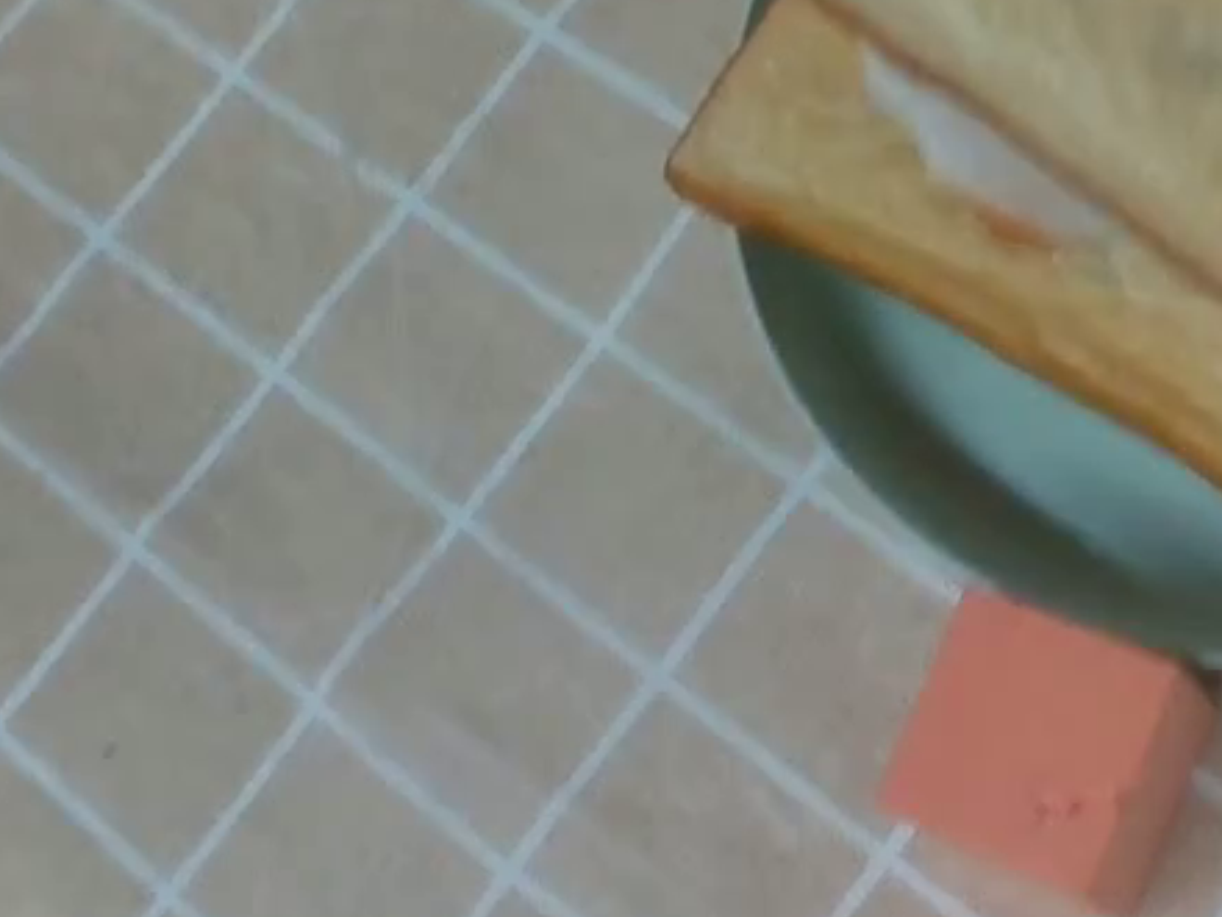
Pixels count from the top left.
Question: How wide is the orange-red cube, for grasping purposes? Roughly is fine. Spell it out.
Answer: Four centimetres

